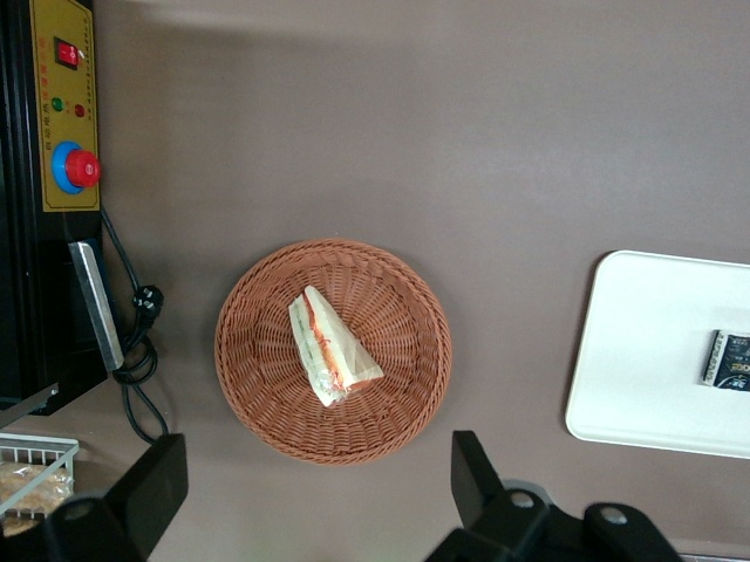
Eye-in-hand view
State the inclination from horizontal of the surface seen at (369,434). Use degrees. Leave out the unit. 51
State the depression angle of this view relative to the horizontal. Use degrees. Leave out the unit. 80
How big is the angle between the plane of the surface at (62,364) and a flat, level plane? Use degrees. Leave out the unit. 89
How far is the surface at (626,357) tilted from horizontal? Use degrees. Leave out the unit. 1
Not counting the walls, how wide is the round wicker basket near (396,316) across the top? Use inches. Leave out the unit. 10.7
